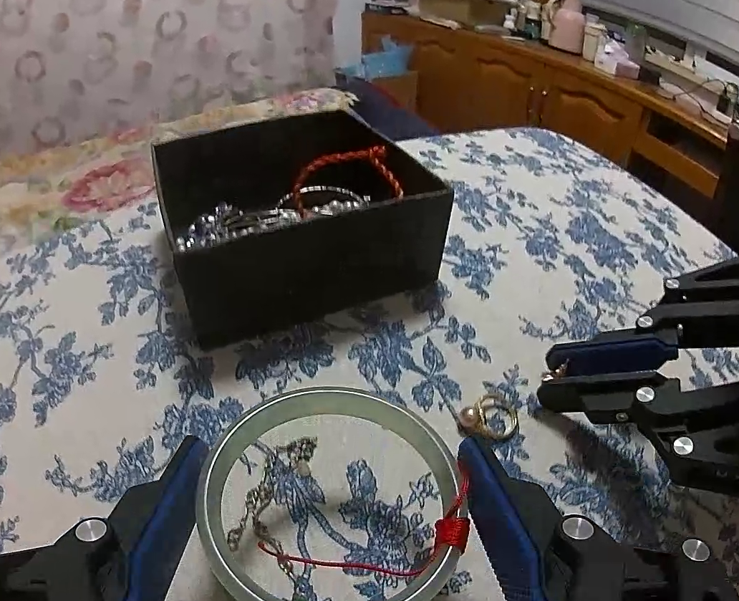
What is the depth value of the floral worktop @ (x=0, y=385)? 16.3 cm
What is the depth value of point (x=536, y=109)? 136.6 cm
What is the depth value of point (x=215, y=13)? 158.0 cm
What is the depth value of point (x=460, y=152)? 36.9 cm
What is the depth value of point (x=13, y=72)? 119.9 cm
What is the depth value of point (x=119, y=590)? 5.3 cm
